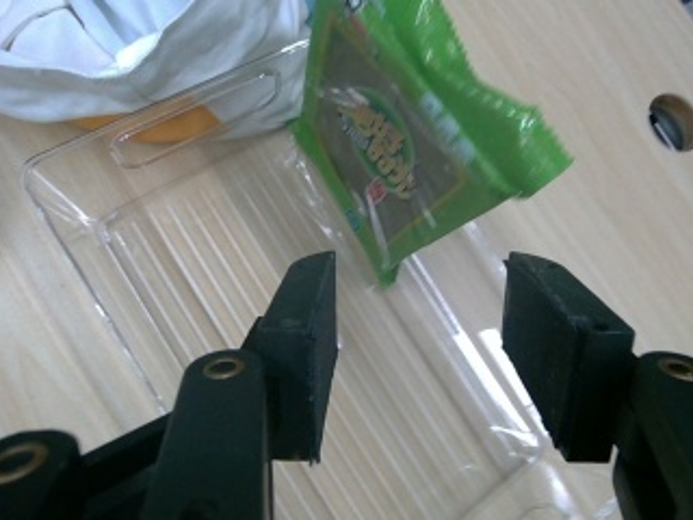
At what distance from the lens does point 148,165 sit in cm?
28.1

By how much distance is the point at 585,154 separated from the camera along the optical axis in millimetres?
327

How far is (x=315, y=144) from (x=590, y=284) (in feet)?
0.667

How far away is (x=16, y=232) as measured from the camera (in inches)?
10.41

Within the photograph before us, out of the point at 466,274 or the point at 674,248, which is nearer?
the point at 466,274

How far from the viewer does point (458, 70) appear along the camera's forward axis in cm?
15.4

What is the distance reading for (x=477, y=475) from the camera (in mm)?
270

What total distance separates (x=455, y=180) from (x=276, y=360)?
11.7 centimetres

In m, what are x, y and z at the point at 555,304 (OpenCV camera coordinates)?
(0.036, 0.008, 0.078)

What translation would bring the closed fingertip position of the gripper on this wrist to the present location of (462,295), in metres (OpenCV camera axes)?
(0.056, 0.016, 0.181)

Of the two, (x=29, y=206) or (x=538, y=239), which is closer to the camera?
(x=29, y=206)

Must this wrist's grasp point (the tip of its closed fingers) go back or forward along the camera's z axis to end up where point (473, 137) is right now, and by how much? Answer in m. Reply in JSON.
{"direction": "forward", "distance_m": 0.042}

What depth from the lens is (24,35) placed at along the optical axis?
0.267m

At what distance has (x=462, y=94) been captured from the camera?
15.2cm

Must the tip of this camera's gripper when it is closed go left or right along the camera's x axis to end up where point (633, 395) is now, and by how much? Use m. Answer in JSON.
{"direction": "right", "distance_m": 0.025}

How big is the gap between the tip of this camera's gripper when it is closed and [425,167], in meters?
0.083

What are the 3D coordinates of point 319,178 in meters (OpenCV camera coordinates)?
(-0.016, -0.050, 0.294)

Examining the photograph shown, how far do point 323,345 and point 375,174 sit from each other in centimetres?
14.9

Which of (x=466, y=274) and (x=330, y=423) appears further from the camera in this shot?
(x=466, y=274)

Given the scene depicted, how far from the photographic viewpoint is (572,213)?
31.6 cm

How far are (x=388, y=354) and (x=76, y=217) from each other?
191mm

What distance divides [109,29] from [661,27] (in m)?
0.406

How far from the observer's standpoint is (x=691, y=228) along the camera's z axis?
0.328m

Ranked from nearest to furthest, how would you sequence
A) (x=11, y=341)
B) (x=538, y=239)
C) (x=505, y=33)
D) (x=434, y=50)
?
(x=434, y=50), (x=11, y=341), (x=538, y=239), (x=505, y=33)

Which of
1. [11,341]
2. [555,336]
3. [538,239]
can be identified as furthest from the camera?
[538,239]

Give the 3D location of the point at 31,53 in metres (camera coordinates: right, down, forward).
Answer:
(-0.170, -0.112, 0.266)

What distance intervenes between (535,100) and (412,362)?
20.8cm
